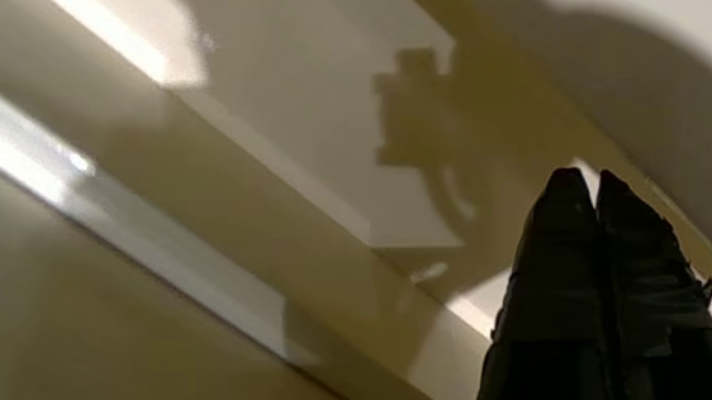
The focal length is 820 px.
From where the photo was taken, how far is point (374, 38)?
22.7 centimetres

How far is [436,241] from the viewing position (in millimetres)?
255

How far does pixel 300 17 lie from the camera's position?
0.730ft

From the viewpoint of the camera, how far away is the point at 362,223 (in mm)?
256

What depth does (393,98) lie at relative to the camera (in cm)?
23.9

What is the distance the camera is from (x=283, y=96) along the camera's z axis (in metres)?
0.238
